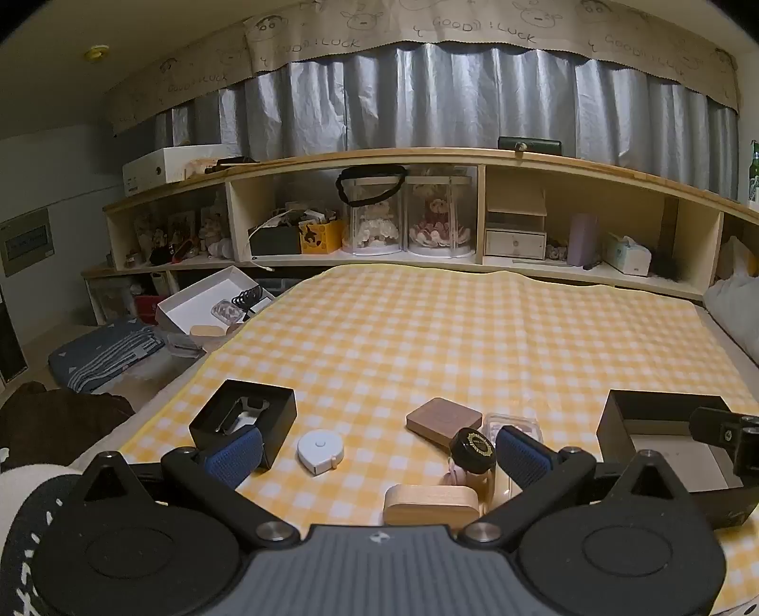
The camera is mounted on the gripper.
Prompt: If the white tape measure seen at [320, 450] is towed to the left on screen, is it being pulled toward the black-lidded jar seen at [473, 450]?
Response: no

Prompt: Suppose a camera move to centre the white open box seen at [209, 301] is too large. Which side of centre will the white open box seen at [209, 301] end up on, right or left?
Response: right

